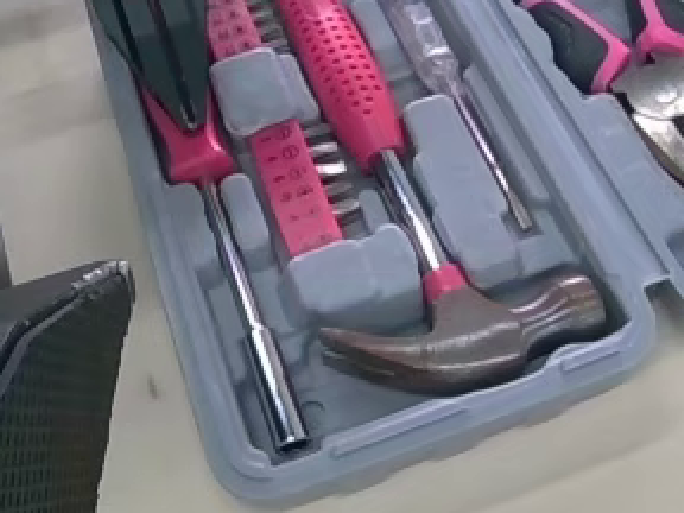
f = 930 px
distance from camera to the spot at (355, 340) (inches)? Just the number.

9.8

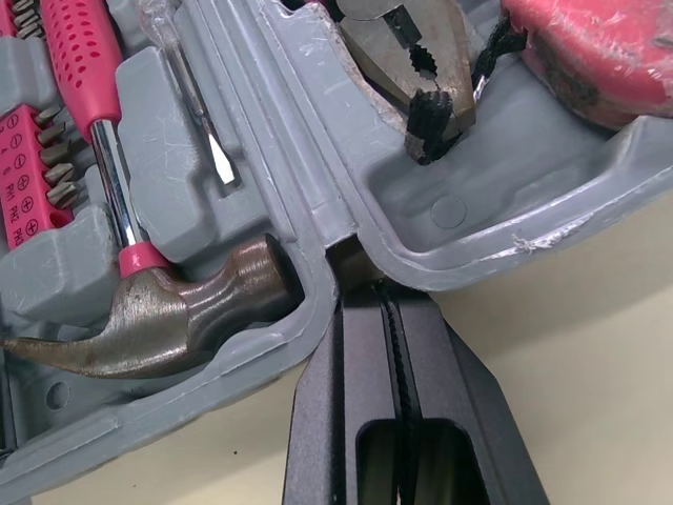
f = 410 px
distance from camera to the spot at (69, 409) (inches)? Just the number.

4.6

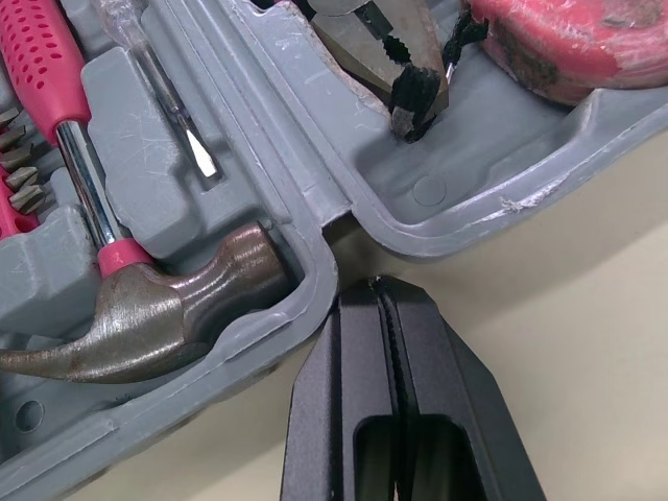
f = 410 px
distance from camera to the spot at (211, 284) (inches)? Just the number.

3.8

